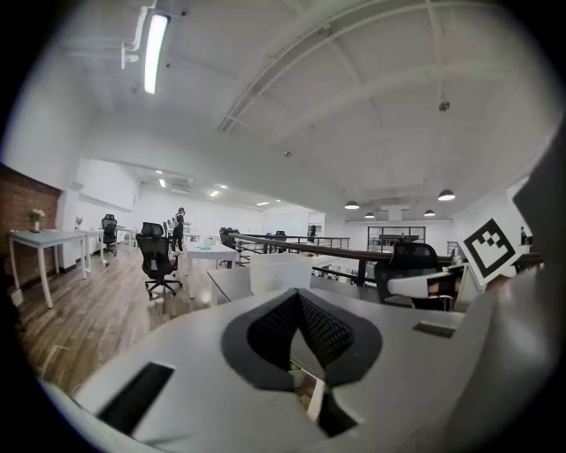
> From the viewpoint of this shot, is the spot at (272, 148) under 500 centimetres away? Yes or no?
yes
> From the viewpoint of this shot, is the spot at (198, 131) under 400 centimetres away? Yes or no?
yes
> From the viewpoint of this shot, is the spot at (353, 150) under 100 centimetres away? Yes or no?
no
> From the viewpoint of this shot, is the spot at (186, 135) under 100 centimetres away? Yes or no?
no
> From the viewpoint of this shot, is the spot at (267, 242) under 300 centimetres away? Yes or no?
yes
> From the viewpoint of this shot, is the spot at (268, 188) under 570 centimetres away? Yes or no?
yes
